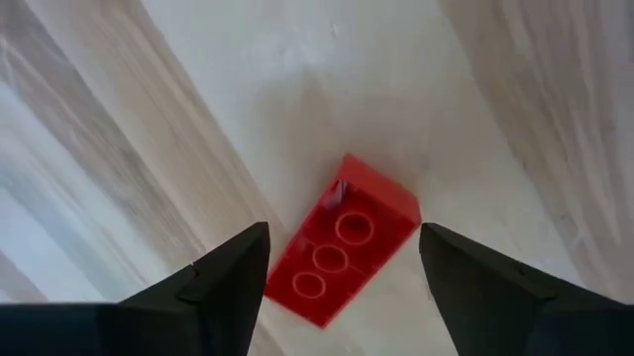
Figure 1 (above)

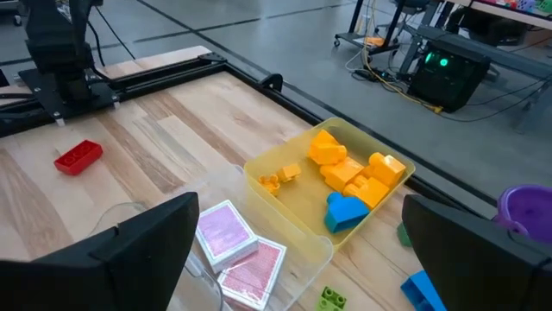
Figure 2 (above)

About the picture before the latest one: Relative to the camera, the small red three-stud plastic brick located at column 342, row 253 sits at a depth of 4.4 inches.
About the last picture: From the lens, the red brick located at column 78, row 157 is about 18.2 inches away.
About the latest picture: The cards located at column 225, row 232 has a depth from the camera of 14.9 inches.
